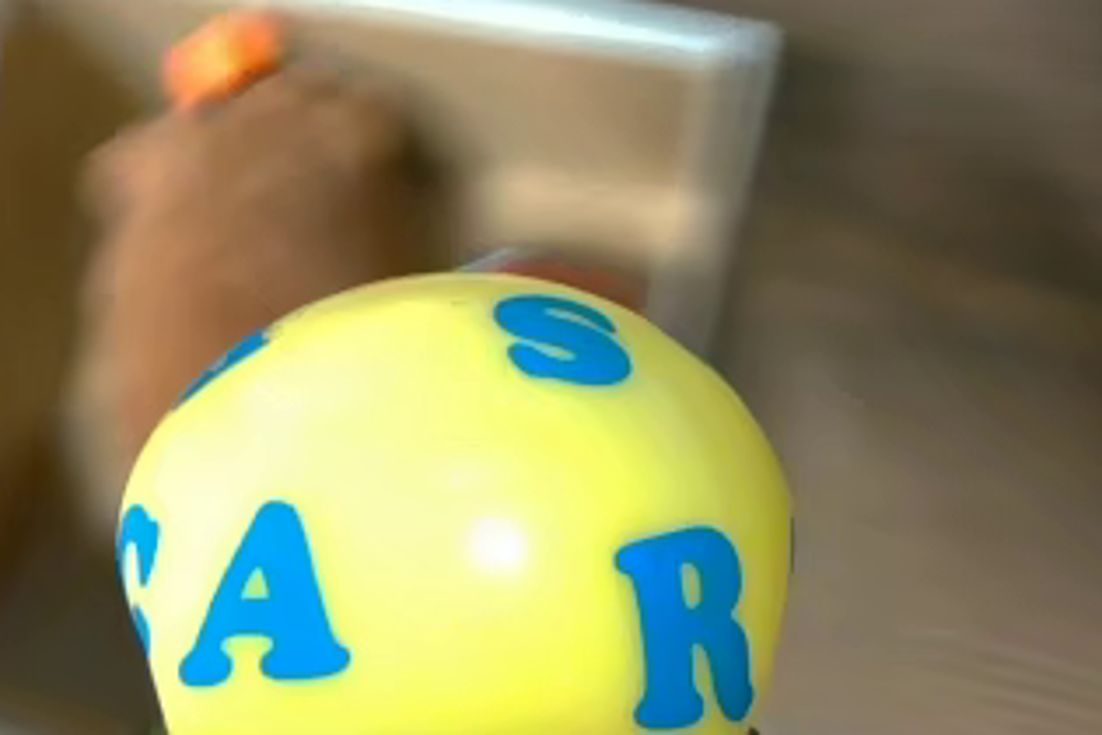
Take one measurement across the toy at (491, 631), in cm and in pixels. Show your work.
True span ≈ 4.2 cm
Endpoints: (141, 631), (774, 631)
Span in the image = 774 − 141 = 633 px
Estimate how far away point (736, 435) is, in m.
0.081
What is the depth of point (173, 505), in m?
0.076
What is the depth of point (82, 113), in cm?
30.6
